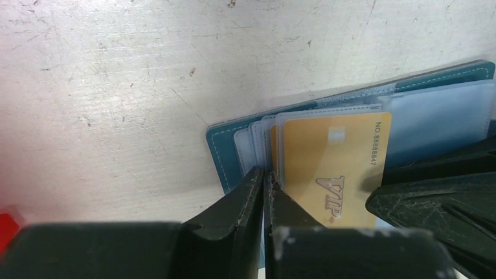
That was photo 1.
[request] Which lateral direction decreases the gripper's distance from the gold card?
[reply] right
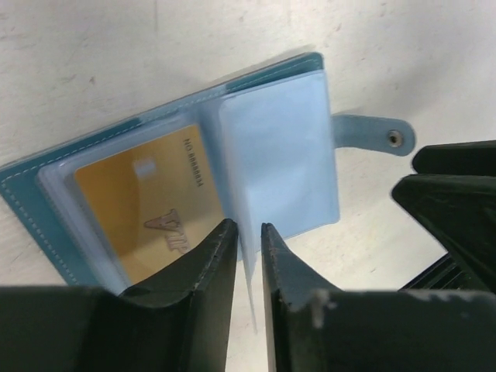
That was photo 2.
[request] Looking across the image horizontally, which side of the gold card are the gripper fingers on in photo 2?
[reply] right
